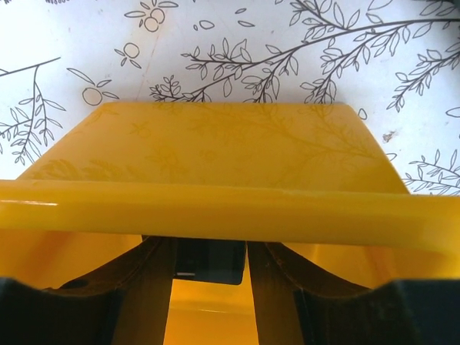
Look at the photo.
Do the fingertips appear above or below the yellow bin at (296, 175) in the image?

below

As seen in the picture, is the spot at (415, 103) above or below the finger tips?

above

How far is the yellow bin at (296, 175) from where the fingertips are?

roughly 3.1 in

